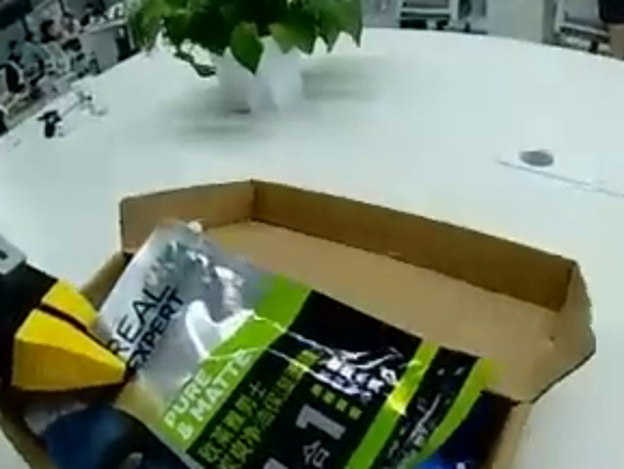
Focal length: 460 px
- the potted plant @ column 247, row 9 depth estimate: 24 in.
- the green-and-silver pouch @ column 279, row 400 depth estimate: 6 in.
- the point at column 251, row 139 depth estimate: 26 in.
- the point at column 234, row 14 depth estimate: 24 in.
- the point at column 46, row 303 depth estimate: 7 in.
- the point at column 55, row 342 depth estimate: 6 in.
